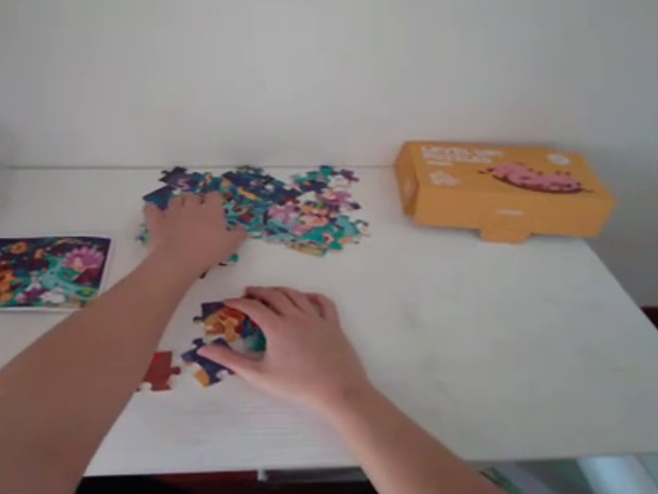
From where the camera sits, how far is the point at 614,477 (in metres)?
0.767

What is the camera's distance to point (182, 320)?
0.499m

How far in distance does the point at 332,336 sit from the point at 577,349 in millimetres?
251

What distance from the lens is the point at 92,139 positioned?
2.252 feet

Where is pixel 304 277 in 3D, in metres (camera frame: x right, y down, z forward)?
(-0.030, 0.043, 0.566)

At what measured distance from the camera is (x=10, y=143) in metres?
0.658

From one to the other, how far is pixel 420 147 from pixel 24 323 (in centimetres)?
53.8

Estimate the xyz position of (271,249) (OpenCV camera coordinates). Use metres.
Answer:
(-0.068, 0.003, 0.579)

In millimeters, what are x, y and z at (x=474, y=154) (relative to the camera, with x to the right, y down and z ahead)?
(181, -160, 674)

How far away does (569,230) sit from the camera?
65.9 cm

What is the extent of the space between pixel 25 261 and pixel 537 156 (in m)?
0.647

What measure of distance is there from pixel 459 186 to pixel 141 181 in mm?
401

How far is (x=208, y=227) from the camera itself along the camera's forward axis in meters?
0.507

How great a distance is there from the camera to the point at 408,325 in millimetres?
551

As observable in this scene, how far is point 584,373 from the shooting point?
53.9 centimetres

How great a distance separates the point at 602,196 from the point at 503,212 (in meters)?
0.119

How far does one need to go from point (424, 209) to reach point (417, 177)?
53 mm

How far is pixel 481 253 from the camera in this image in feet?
2.097
